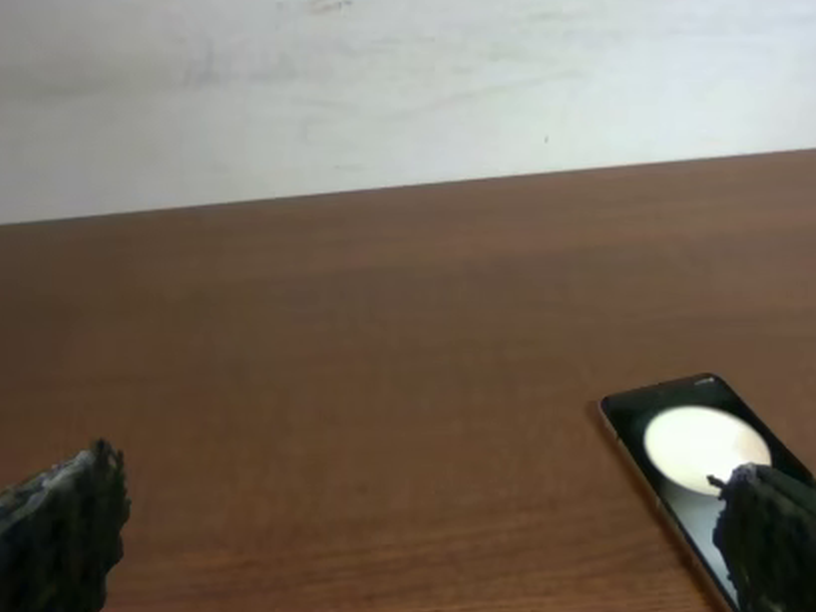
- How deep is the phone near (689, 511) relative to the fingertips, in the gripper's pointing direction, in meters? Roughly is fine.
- About 0.14 m
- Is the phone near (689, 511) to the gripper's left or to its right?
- Right
